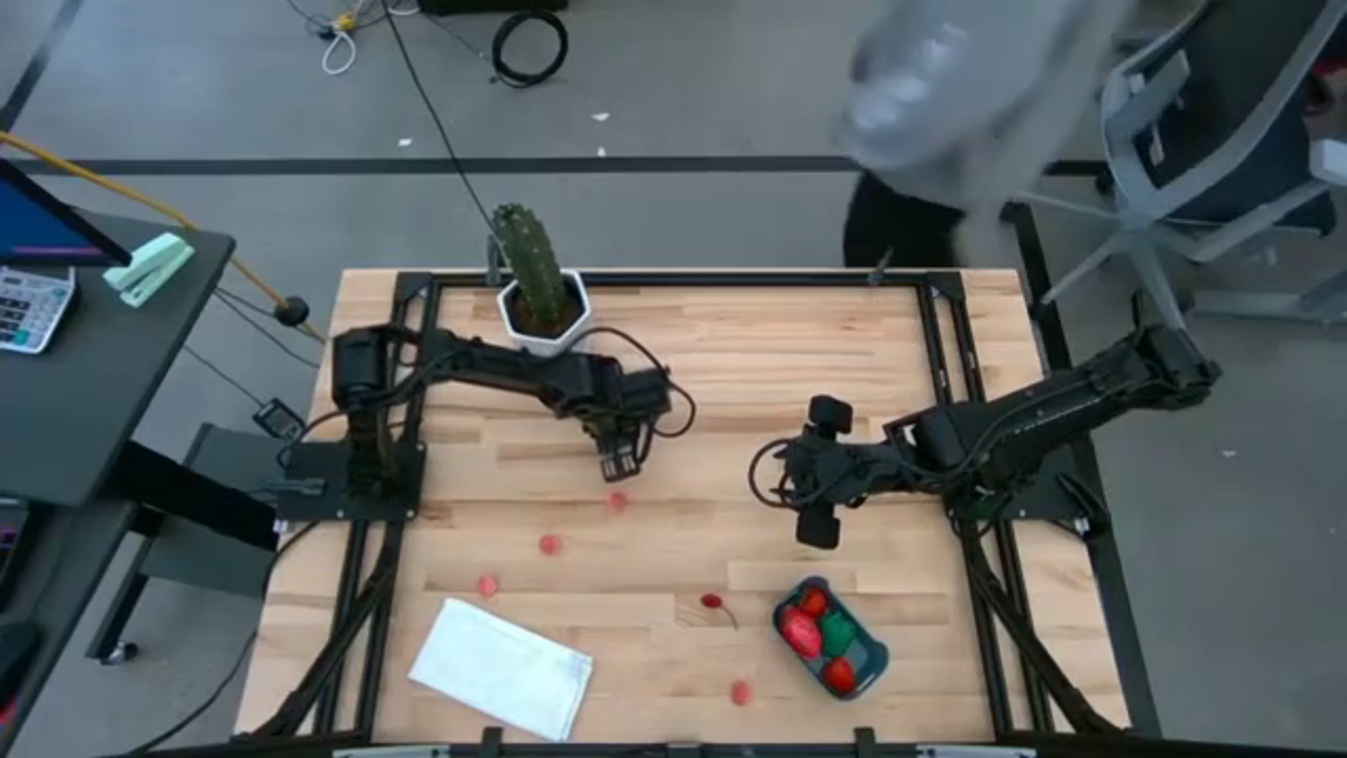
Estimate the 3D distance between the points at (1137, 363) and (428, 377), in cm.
72.4
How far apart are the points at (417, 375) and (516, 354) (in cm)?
11.9
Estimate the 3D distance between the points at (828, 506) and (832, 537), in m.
0.038
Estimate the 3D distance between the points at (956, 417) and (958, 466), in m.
0.051
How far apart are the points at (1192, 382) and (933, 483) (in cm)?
27.9
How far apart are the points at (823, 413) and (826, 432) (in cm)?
2.9
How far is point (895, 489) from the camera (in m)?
0.752
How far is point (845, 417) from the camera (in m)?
0.865
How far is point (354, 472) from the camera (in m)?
0.888
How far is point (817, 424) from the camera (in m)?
0.849
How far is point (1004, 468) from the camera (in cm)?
88.5
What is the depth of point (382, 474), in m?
0.910
